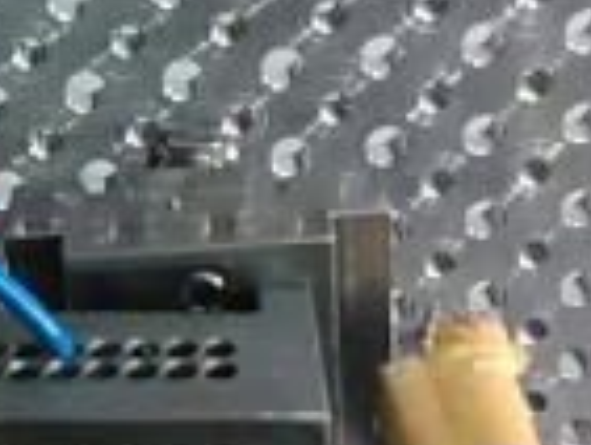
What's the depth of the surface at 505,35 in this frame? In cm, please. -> 27.2 cm
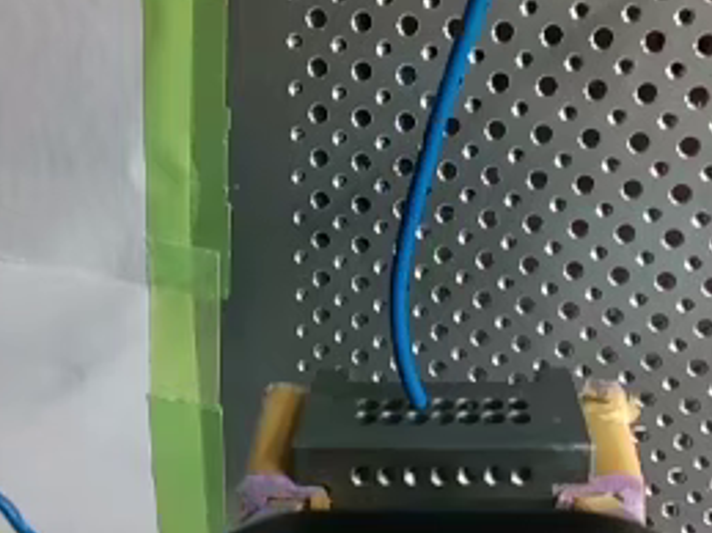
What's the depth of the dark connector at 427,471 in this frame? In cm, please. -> 9.2 cm
